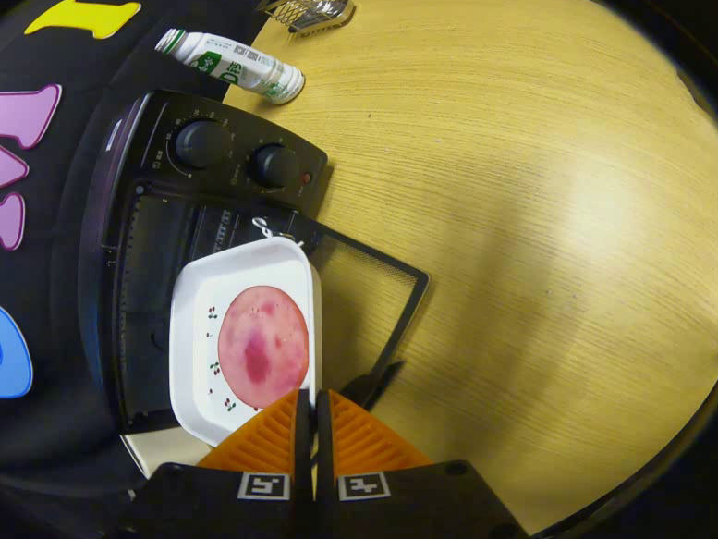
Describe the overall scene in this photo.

A gripper with orange ribbed fingers holds the edge of a white dish containing a pink, round, flat item, right by a black toaster oven with its door open. The oven sits at the edge of a light wood-grain tabletop, with a white and green bottle lying nearby and a metal wire item at the top. On the left is black fabric with colourful shapes on it.

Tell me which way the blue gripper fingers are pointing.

The fingers are orange, not blue; they point up the image.

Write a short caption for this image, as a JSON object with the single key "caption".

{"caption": "A robot gripper holding a white dish with a pink disc at an open black toaster oven"}

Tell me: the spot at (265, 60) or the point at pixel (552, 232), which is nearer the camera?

The point at pixel (552, 232)

